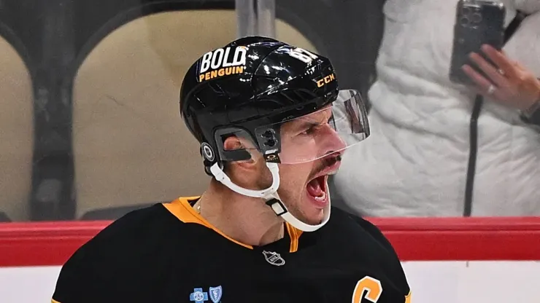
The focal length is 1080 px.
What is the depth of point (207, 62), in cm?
178.3
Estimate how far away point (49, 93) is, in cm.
252.6
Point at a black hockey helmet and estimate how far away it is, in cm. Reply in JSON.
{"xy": [259, 96], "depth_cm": 172.0}
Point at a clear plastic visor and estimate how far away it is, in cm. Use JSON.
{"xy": [322, 130], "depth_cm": 179.6}
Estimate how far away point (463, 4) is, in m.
2.619
